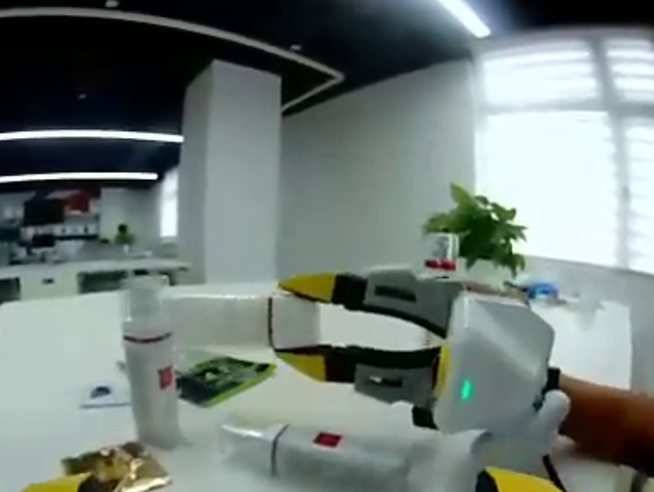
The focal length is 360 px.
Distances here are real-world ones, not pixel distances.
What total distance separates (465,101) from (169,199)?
4234 mm

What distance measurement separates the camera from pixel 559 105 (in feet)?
6.694

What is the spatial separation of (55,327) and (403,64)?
3297mm

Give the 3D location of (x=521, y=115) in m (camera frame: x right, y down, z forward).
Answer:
(1.428, -1.009, 2.259)

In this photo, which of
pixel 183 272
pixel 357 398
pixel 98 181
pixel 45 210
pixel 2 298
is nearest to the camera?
pixel 357 398

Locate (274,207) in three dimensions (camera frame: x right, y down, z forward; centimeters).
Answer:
(-46.7, -35.0, 322.2)

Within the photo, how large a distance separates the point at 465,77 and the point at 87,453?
3111 millimetres

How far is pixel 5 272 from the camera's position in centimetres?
176.0

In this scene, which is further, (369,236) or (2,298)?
(369,236)

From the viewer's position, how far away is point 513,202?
7.628 feet

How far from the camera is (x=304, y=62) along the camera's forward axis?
3.039 m

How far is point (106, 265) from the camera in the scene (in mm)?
2354

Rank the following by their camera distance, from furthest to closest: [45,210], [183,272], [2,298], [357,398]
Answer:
[45,210] → [183,272] → [2,298] → [357,398]

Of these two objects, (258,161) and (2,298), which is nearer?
(2,298)

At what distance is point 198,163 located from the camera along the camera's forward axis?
2954mm

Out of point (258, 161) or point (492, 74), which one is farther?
point (258, 161)

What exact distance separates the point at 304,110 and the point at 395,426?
4186 mm

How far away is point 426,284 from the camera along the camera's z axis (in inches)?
9.01

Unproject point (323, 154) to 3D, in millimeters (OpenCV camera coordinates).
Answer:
(-20, -982, 3800)

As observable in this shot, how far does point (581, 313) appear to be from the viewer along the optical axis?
38.14 inches

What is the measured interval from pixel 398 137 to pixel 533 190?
1277 mm

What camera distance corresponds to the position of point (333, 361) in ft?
0.818

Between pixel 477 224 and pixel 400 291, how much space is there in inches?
38.85
